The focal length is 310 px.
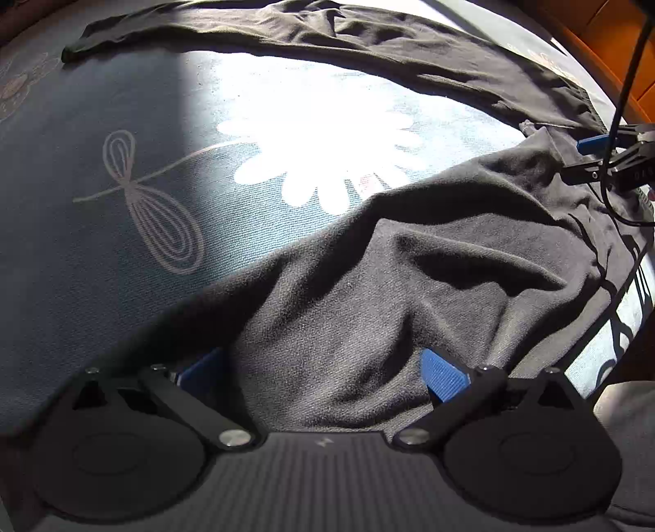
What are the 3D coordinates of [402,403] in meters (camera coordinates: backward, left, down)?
(-0.139, -0.038, 0.063)

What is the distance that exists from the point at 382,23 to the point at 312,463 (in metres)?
0.402

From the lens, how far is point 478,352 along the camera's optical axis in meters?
0.155

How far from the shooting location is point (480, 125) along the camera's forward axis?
0.751 ft

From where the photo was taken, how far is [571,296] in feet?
0.579

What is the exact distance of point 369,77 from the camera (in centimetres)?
22.1

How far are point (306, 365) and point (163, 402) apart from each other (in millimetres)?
79

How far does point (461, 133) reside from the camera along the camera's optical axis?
0.714 ft

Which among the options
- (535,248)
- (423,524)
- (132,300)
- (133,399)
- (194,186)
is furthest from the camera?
(535,248)

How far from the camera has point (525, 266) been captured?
0.174 meters

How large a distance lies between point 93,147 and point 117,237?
90 mm

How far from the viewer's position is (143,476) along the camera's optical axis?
4.0 cm

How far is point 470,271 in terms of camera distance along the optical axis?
167 mm

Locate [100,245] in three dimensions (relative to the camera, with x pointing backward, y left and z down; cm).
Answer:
(-14.2, 13.2, -1.8)

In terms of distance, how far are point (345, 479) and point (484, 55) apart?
442 mm

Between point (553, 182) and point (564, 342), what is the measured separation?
15.1 cm

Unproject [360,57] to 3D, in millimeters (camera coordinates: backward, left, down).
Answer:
(-225, -31, -200)

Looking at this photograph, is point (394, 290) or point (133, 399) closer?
point (133, 399)

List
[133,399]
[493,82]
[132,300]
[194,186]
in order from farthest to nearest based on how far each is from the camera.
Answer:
1. [493,82]
2. [194,186]
3. [132,300]
4. [133,399]

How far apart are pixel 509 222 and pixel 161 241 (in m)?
0.229

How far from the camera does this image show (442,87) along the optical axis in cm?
23.6
